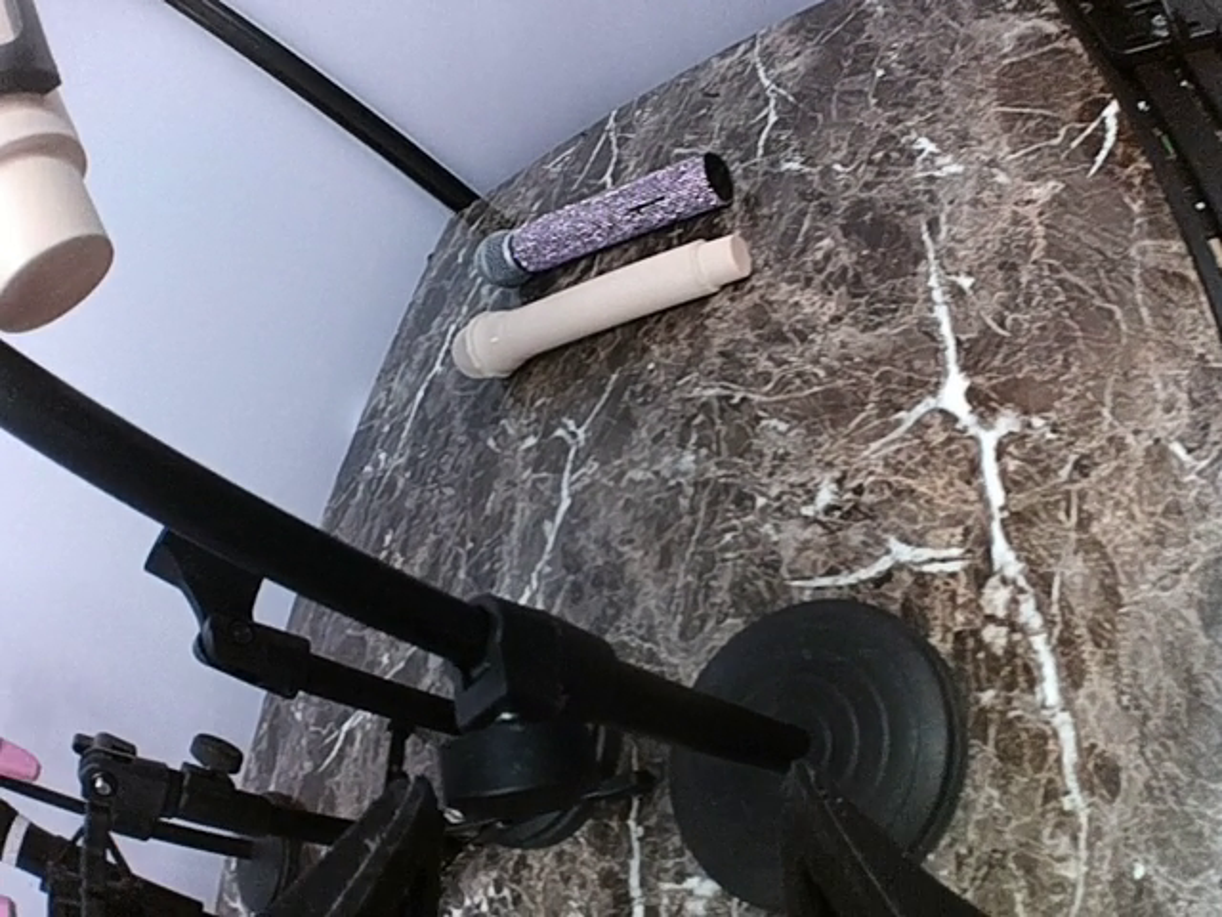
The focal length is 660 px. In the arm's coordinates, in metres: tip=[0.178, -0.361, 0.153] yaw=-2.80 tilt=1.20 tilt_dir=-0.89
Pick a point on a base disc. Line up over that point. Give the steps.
Base disc: at (850, 746)
Where the gripper would land: (879, 824)
Offset right in the image ≈ -0.005 m
Offset up in the image ≈ 0.027 m
Image right, in the arm's axes = (cos(yaw), sin(yaw)) = (cos(-2.80), sin(-2.80)) = (-0.942, -0.335)
Image up, in the arm's axes = (-sin(yaw), cos(yaw)) = (0.335, -0.942)
Move = offset right × image right + offset up × image up = -0.005 × (-0.942, -0.335) + 0.027 × (0.335, -0.942) = (0.014, -0.024) m
Target = tip + move = (0.178, -0.361) + (0.014, -0.024) = (0.192, -0.385) m
Distance to move = √(0.014² + (-0.024)²) = 0.028 m
Lined up to begin with (within 0.02 m)? 0.028 ≥ 0.02, so no
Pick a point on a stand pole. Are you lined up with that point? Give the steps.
Stand pole: at (631, 698)
Where the gripper would land: (879, 824)
Offset right in the image ≈ -0.020 m
Offset up in the image ≈ 0.030 m
Image right, in the arm's axes = (cos(yaw), sin(yaw)) = (cos(-2.80), sin(-2.80)) = (-0.942, -0.335)
Image up, in the arm's axes = (-sin(yaw), cos(yaw)) = (0.335, -0.942)
Move = offset right × image right + offset up × image up = -0.020 × (-0.942, -0.335) + 0.030 × (0.335, -0.942) = (0.029, -0.022) m
Target = tip + move = (0.178, -0.361) + (0.029, -0.022) = (0.207, -0.383) m
Distance to move = √(0.029² + (-0.022)²) = 0.036 m
Lined up (within 0.02 m)? 0.036 ≥ 0.02, so no
